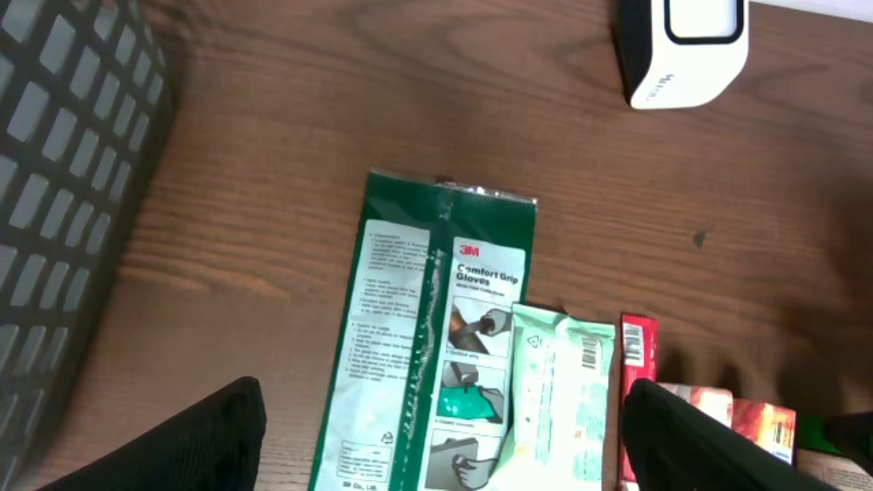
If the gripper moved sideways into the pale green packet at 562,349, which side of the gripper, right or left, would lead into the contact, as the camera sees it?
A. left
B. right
B. right
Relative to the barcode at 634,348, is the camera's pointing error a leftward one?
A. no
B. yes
B. yes
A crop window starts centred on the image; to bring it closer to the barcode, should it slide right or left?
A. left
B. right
B. right
